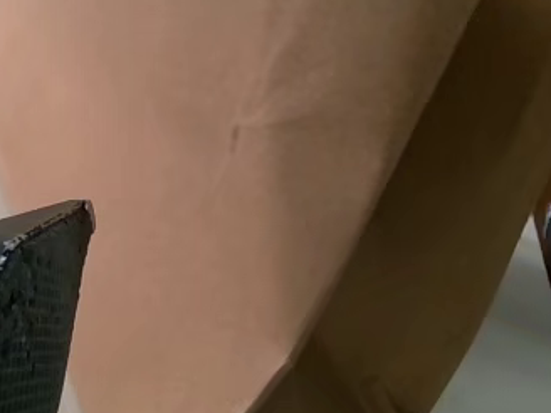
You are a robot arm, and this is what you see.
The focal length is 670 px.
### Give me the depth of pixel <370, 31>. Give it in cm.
9.2 cm.

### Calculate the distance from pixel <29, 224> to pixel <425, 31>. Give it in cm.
5.7 cm.

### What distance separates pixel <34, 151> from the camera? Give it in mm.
213 mm.

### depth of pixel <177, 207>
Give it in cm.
13.7 cm.

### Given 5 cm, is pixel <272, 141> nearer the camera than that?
No.

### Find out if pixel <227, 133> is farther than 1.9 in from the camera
Yes.

